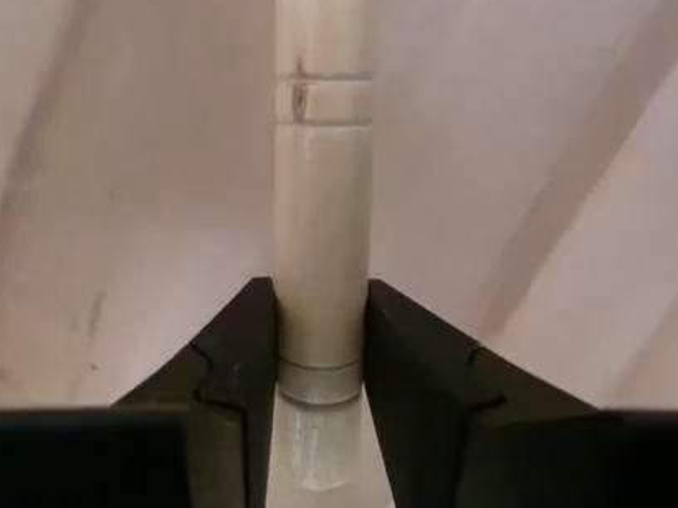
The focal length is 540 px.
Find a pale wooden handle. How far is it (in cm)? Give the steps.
Location: (323, 133)
Opposite edges: (274, 184), (368, 185)
Apparent size = sqrt((368 - 274)^2 + (185 - 184)^2) = 94 px
True size: about 1.6 cm
Distance from the camera = focal length * true size / apparent size = 540 * 1.6 / 94 = 9.2 cm
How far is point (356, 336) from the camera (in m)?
0.094
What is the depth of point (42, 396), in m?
0.147
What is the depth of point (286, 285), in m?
0.093
